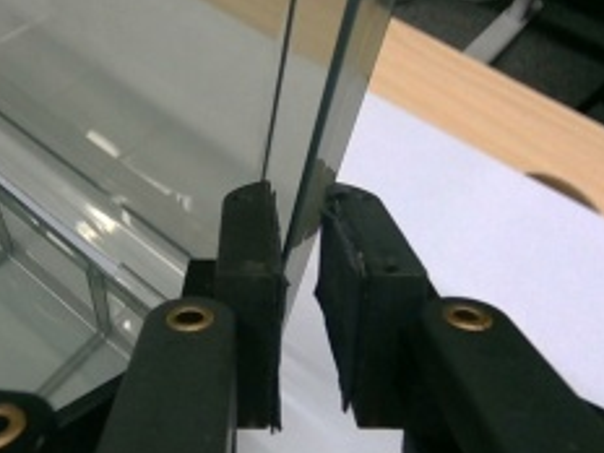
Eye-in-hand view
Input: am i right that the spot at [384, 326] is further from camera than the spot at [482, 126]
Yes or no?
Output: No
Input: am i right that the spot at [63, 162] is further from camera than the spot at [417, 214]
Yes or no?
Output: No
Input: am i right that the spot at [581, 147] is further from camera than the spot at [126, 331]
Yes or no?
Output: Yes
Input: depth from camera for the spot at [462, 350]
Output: It's about 2.6 inches away.
